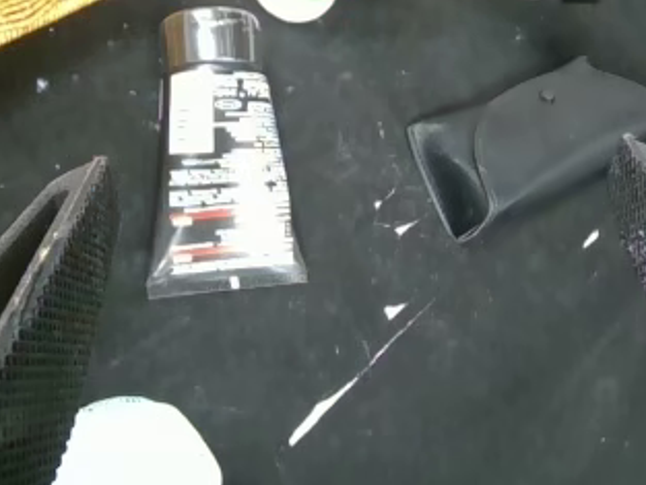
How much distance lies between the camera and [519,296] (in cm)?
37.1

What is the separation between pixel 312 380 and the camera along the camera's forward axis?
1.026 feet

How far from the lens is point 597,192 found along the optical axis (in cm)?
42.0

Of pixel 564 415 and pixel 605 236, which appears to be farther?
pixel 605 236

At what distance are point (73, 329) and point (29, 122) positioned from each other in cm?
23.1

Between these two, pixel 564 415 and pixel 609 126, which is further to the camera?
pixel 609 126

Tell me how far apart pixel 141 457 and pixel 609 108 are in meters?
0.33

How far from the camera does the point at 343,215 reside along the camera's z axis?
0.34 m

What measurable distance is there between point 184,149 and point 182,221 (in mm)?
32

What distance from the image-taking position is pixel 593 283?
0.39 metres

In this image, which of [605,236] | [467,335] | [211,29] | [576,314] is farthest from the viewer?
[605,236]

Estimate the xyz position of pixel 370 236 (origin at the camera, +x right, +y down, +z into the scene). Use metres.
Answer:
(0.024, -0.004, 0.347)

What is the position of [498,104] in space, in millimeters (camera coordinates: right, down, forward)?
(100, -79, 376)

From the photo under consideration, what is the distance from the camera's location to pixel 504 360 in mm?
356

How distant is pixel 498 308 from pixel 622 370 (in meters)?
0.08

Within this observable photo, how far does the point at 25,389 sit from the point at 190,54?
0.23 meters

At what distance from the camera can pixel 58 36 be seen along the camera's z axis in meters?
0.31

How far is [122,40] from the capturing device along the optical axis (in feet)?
1.07

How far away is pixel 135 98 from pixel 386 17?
6.45 inches

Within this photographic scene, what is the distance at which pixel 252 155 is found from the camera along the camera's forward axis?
303mm

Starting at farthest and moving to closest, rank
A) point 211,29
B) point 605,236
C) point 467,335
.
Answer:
point 605,236 → point 467,335 → point 211,29

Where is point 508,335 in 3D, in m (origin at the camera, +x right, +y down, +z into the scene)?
(0.099, 0.049, 0.361)

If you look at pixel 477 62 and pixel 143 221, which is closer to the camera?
pixel 143 221
